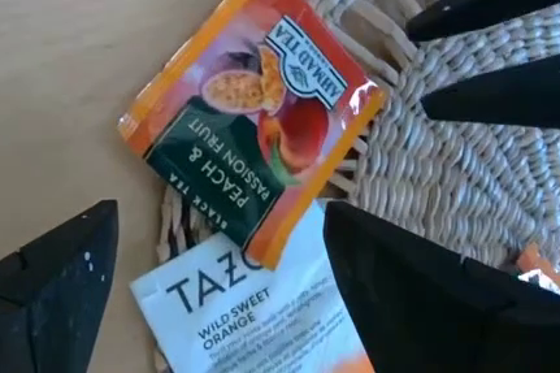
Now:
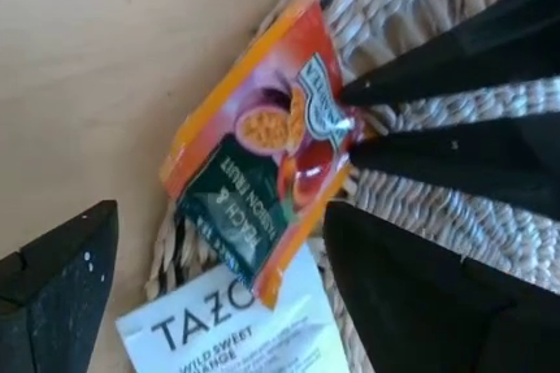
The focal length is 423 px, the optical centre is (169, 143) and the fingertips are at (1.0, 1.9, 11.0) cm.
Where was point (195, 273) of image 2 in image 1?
[205, 236]
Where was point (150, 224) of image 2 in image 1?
[155, 189]
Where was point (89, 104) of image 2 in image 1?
[83, 81]
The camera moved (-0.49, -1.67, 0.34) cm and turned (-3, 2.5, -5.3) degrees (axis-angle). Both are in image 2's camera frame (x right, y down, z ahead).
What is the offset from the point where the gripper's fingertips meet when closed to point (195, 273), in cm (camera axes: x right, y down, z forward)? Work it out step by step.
Same point in image 1: (205, 236)
Lens distortion: small
With the camera's turn undone = (205, 236) rotated by (3, -2.5, 5.3) degrees = (179, 215)
Disparity in y = 215 − 273 = -58 px
Pixels from centre = 215 − 143 = 72 px
Depth = (focal length × move down − pixels from centre × move ahead) / disparity = (423 × (-1.67) − 72 × 0.34) / (-58) = (-706.41 − 24.48) / (-58) = -730.89 / (-58) = 12.6 cm
Right of the camera = (x − centre x) × depth / focal length = (195 − 169) × 12.6 / 423 = 0.8 cm
Down from the camera = (y − centre y) × depth / focal length = (273 − 143) × 12.6 / 423 = 3.9 cm
From the fingertips = (right, down, depth) − fingertips = (0.8, 3.9, 12.6) − (1.0, 1.9, 11.0) = (-0.2, 2.0, 1.6) cm
Between the fingers? no
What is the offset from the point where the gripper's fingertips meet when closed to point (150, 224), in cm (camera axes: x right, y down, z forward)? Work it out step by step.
Same point in image 1: (155, 189)
Lens distortion: small
With the camera's turn undone = (155, 189) rotated by (3, -2.5, 5.3) degrees = (133, 164)
Disparity in y = 164 − 224 = -60 px
Pixels from centre = 164 − 143 = 21 px
Depth = (focal length × move down − pixels from centre × move ahead) / disparity = (423 × (-1.67) − 21 × 0.34) / (-60) = (-706.41 − 7.14) / (-60) = -713.55 / (-60) = 11.9 cm
Right of the camera = (x − centre x) × depth / focal length = (150 − 169) × 11.9 / 423 = -0.5 cm
Down from the camera = (y − centre y) × depth / focal length = (224 − 143) × 11.9 / 423 = 2.3 cm
From the fingertips = (right, down, depth) − fingertips = (-0.5, 2.3, 11.9) − (1.0, 1.9, 11.0) = (-1.5, 0.4, 0.9) cm
Between the fingers? maybe
